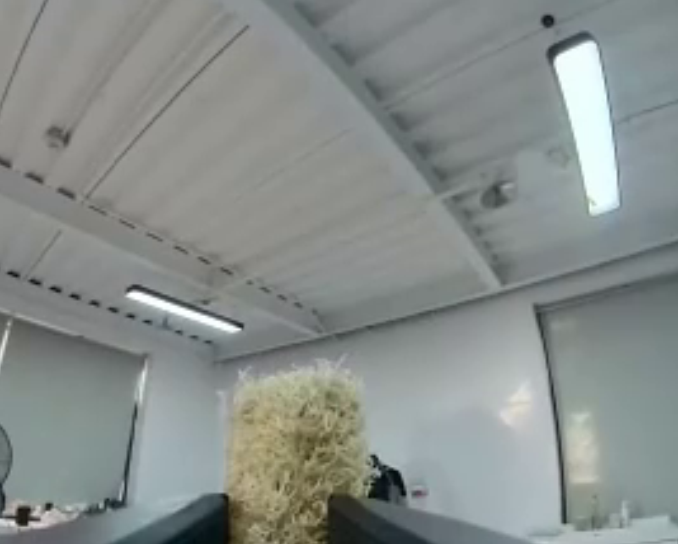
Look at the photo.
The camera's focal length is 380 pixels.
Q1. If you measured straight from point [595, 222] to point [521, 298] with a ruler, what would you get? Use a full sentence.
A1. Taking depth into account, point [595, 222] and point [521, 298] are 0.83 meters apart.

Q2. Which of point [595, 222] and point [6, 179] is the camera farther from? Use a full sentence.
A2. Of point [595, 222] and point [6, 179], the camera is farther from point [595, 222].

Q3. Give me the direct distance from point [6, 179] to point [36, 491]. Use a full sentence.
A3. The real-world distance between point [6, 179] and point [36, 491] is approximately 3.02 meters.

Q4. What distance is point [133, 179] from the camera at? Use a full sentence.
A4. Point [133, 179] sits 2.01 meters from the camera.

Q5. In this image, is point [526, 270] over 1.1 meters away from the camera?
A5. Yes.

Q6. What's the distance from my viewpoint to point [521, 298]? Use a full sentence.
A6. The distance between the lens and point [521, 298] is 3.00 meters.

Q7. depth check: point [36, 491] vs point [171, 418], which is farther
Use a full sentence.
A7. Of point [36, 491] and point [171, 418], the camera is farther from point [171, 418].

Q8. In the actual world, point [171, 418] is how far from point [133, 179]? Use a full sentence.
A8. As the crow flies, point [171, 418] to point [133, 179] is 3.08 meters.

